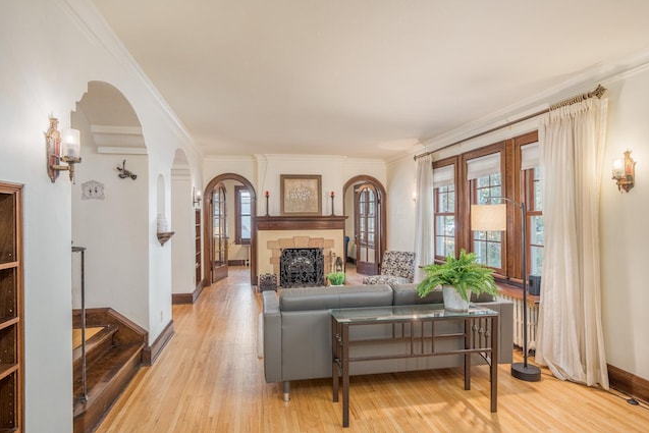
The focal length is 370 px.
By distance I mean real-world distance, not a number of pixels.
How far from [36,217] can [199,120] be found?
10.5 ft

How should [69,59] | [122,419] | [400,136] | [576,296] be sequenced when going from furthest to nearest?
[400,136]
[576,296]
[122,419]
[69,59]

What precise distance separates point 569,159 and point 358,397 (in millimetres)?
2806

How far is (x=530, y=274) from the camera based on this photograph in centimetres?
415

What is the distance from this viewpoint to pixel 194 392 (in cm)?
309

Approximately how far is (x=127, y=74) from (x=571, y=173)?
3.91m

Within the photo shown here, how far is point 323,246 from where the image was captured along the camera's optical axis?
764 cm

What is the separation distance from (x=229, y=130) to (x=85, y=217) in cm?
237

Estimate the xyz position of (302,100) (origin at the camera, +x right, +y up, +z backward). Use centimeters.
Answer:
(-24, 125, -398)

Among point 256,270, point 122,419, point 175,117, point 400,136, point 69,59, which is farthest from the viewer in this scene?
point 256,270

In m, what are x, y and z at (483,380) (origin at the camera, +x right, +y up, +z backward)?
(1.43, -1.47, -3.31)

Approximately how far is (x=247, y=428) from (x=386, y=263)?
431cm

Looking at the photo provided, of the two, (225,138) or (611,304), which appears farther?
(225,138)

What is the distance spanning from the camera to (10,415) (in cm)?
166

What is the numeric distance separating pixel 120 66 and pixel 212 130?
97.8 inches

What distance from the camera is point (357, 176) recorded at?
8126 mm

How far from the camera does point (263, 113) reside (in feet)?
14.6

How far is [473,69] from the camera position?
319cm

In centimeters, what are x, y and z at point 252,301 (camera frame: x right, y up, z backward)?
(-125, -146, -637)

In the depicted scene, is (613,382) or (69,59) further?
(613,382)

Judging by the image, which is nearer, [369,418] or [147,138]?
[369,418]

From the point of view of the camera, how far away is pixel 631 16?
2.35m

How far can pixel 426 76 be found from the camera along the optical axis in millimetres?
3347
